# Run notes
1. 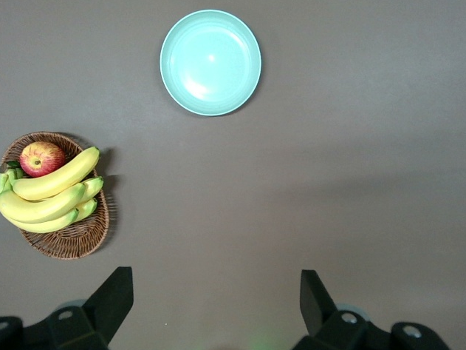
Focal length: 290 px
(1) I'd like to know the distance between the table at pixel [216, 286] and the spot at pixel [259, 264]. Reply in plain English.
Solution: I'd say 11.5 cm.
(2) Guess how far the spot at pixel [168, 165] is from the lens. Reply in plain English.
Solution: The camera is 61.8 cm from the spot at pixel [168, 165].
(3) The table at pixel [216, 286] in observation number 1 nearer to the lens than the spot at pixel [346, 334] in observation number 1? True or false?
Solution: False.
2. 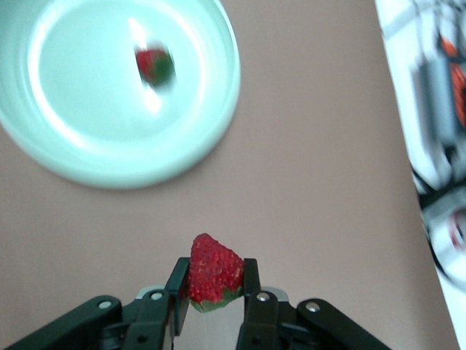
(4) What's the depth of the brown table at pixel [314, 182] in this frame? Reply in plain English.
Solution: 28.5 cm.
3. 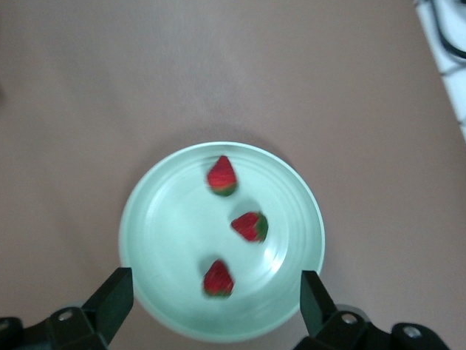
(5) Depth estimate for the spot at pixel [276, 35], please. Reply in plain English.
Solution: The depth is 29.1 cm.
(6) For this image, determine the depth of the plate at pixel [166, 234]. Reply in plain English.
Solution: It's about 30.2 cm away.
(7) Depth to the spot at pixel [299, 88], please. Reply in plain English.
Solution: Close to 29.5 cm.
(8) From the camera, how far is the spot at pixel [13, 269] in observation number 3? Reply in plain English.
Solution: Looks like 31.2 cm.
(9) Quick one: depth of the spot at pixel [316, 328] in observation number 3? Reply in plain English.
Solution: The depth is 11.6 cm.
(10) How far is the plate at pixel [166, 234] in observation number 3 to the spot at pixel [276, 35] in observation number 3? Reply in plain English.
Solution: Best guess: 23.5 cm.
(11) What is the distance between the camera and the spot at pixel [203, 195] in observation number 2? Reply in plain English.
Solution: About 26.4 cm.
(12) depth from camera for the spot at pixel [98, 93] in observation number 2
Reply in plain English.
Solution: It's roughly 24.4 cm from the lens.
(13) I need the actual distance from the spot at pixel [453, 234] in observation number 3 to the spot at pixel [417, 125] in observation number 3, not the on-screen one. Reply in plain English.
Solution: About 12.6 cm apart.
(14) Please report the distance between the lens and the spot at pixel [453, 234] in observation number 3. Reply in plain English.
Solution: The spot at pixel [453, 234] in observation number 3 sits about 30.8 cm away.
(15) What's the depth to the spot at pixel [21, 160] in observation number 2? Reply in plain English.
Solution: The depth is 23.6 cm.
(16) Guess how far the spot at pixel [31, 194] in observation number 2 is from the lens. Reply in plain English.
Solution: 23.7 cm from the camera.
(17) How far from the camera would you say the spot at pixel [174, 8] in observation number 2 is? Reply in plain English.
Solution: Looks like 25.6 cm.
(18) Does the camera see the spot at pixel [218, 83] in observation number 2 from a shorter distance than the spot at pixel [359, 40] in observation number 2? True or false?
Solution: True.
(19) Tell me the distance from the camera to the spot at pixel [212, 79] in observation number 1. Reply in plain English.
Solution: 58.3 cm or so.
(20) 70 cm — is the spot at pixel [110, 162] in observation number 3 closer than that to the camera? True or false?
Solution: True.
